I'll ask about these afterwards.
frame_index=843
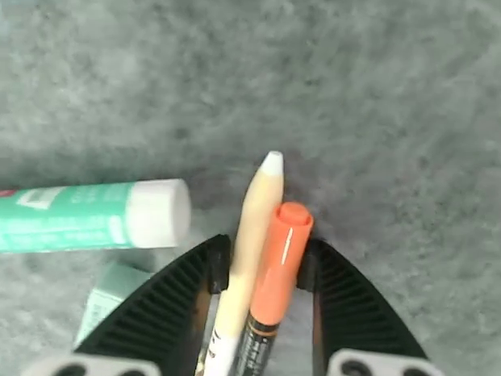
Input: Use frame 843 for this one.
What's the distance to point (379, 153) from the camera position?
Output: It's about 118mm away.
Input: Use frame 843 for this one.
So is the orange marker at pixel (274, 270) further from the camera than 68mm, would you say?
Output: Yes.
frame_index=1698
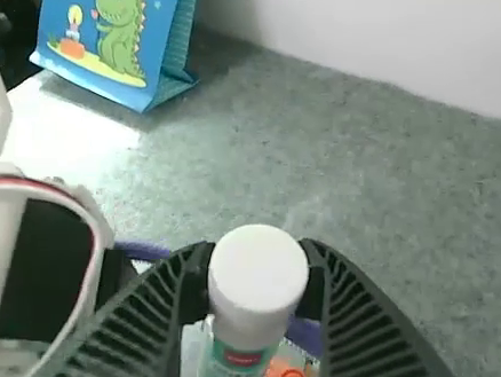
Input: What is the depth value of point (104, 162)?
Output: Its depth is about 515mm.
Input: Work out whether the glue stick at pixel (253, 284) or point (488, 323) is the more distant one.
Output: The more distant is point (488, 323).
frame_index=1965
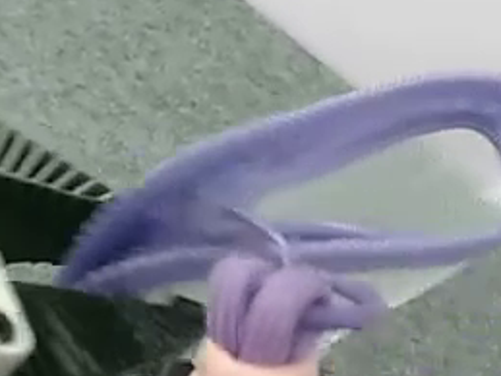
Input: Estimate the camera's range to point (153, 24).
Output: Roughly 484mm from the viewpoint.
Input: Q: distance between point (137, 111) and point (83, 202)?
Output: Just about 297mm.
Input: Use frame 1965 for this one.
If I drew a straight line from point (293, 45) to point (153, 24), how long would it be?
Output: I'd say 86mm.
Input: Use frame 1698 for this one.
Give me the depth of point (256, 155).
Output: 479mm from the camera.
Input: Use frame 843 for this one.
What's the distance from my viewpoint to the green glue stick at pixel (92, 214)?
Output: Estimated at 116mm.
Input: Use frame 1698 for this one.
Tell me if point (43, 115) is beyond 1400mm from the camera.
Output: No.
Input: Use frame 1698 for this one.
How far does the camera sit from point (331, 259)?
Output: 120mm, roughly.
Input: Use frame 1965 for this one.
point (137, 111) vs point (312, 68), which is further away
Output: I'd go with point (312, 68).
